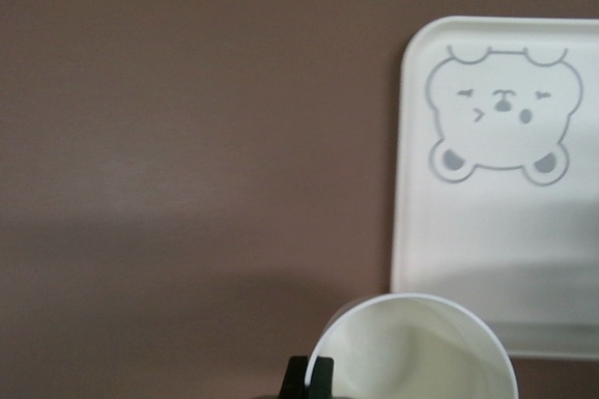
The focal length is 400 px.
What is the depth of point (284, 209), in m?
0.282
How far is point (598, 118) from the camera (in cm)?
26.6
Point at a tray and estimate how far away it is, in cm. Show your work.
Location: (529, 222)
Endpoints: (526, 356), (533, 19)
Size in pixels = √((533 − 526)² + (356 − 19)²) = 337 px
True size ≈ 22.5 cm
Depth = focal length × true size / size in pixels = 400 × 22.5 / 337 = 26.7 cm
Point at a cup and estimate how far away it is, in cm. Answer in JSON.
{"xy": [412, 352], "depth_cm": 21.0}
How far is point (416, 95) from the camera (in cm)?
26.7
